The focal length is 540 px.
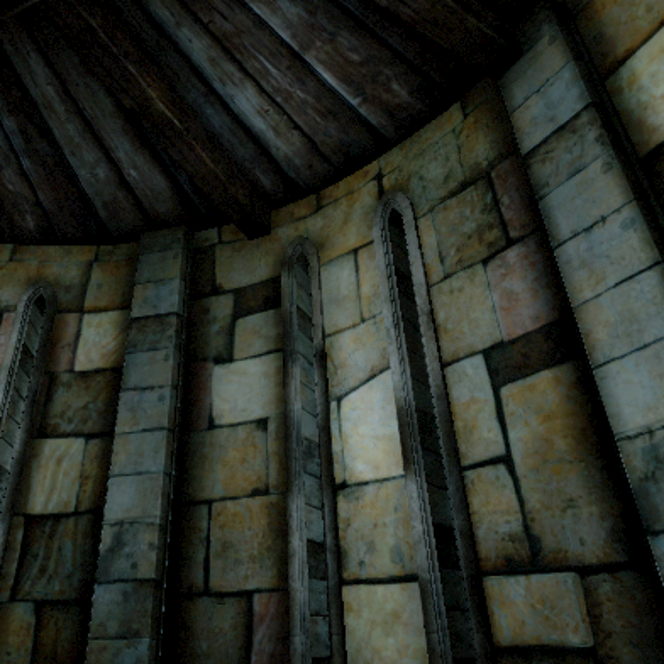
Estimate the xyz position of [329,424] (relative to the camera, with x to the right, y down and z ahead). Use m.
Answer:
(-0.04, 0.68, 3.98)

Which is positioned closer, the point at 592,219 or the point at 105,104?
the point at 592,219

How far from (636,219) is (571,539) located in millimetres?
1605

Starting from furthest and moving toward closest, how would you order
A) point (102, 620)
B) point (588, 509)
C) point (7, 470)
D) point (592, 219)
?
point (7, 470), point (102, 620), point (592, 219), point (588, 509)

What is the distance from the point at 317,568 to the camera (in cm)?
375

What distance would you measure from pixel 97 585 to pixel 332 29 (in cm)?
426

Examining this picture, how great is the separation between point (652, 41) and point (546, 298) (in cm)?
146

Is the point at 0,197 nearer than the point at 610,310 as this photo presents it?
No

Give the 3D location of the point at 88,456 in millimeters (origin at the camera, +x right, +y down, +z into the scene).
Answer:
(-2066, 1054, 4369)

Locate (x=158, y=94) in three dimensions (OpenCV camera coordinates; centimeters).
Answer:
(-124, -168, 374)

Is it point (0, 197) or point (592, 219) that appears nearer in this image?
point (592, 219)

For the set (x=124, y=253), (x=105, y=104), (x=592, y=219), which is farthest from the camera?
(x=124, y=253)

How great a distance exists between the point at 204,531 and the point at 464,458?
1.99m

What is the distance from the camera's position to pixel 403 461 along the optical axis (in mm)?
3531

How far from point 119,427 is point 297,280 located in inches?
77.6

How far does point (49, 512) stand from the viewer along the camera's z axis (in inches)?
163

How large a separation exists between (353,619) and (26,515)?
2714 millimetres

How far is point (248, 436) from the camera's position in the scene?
423cm

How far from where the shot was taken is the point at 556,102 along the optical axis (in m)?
3.44

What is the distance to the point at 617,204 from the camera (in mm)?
2949

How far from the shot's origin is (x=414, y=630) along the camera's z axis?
315cm

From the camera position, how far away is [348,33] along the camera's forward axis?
12.4 feet

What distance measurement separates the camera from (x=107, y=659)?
352cm
